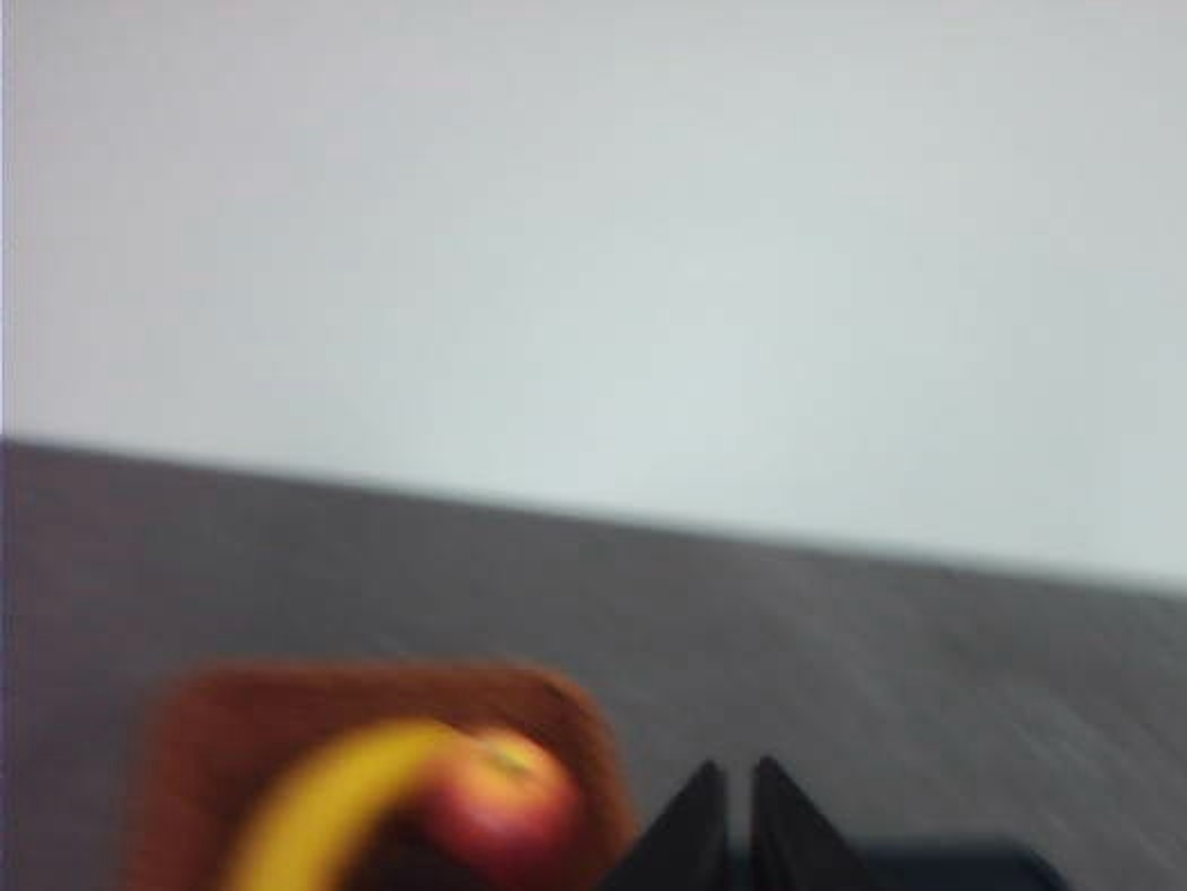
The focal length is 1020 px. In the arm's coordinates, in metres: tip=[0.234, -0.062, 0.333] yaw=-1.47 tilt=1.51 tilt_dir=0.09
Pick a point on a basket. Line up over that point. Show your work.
Basket: at (206, 724)
Going straight down, the gripper lands: below the picture
Offset right in the picture ≈ -0.180 m
Offset up in the picture ≈ 0.284 m
Picture right, in the arm's axes = (cos(yaw), sin(yaw)) = (cos(-1.47), sin(-1.47)) = (0.101, -0.995)
Picture up, in the arm's axes = (-sin(yaw), cos(yaw)) = (0.995, 0.101)
Move = offset right × picture right + offset up × picture up = -0.180 × (0.101, -0.995) + 0.284 × (0.995, 0.101) = (0.264, 0.208) m
New position = tip + move = (0.234, -0.062) + (0.264, 0.208) = (0.498, 0.146) m
Length of the move = √(0.264² + 0.208²) = 0.336 m
Lined up already (within 0.02 m)? 0.336 ≥ 0.02, so no
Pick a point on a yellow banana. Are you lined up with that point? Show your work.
Yellow banana: at (297, 885)
Going straight down, the gripper lands: below the picture
Offset right in the picture ≈ -0.111 m
Offset up in the picture ≈ 0.209 m
Picture right, in the arm's axes = (cos(yaw), sin(yaw)) = (cos(-1.47), sin(-1.47)) = (0.101, -0.995)
Picture up, in the arm's axes = (-sin(yaw), cos(yaw)) = (0.995, 0.101)
Move = offset right × picture right + offset up × picture up = -0.111 × (0.101, -0.995) + 0.209 × (0.995, 0.101) = (0.197, 0.132) m
New position = tip + move = (0.234, -0.062) + (0.197, 0.132) = (0.431, 0.070) m
Length of the move = √(0.197² + 0.132²) = 0.237 m
Lined up (within 0.02 m)? 0.237 ≥ 0.02, so no
